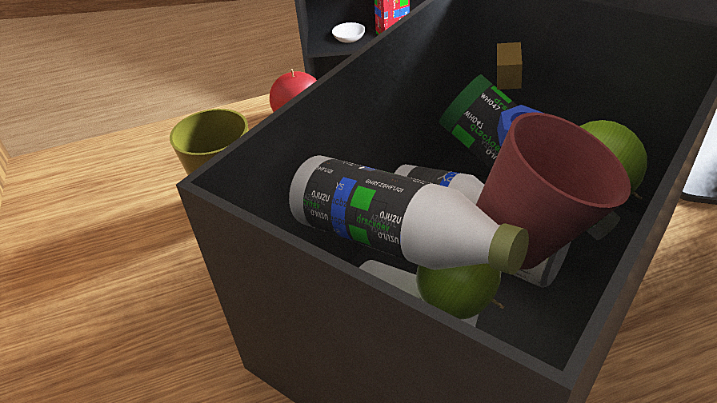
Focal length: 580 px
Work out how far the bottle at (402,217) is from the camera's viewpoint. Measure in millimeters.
382mm
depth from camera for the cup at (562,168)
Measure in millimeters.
427mm
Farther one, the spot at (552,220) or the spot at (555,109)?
the spot at (555,109)
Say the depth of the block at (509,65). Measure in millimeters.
534mm
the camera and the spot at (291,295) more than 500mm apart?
no
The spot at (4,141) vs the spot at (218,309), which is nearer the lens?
the spot at (218,309)
